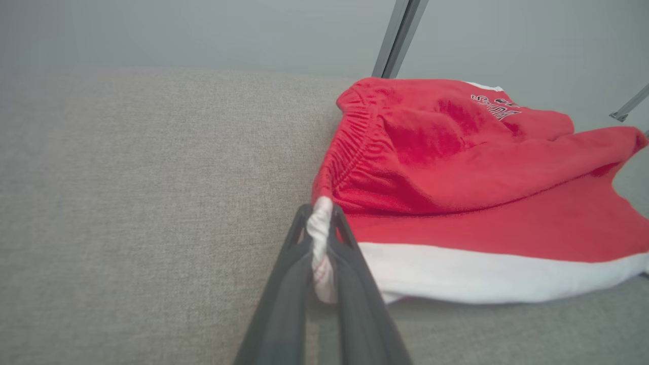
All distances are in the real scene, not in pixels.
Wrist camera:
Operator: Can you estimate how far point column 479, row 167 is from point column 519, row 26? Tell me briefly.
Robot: Best guess: 24.9 in.
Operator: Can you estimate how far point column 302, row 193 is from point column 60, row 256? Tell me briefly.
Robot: Best guess: 4.6 in.
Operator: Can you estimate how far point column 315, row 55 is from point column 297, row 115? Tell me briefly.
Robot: Best guess: 15.0 in.
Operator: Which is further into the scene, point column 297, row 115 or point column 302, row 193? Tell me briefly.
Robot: The more distant is point column 297, row 115.
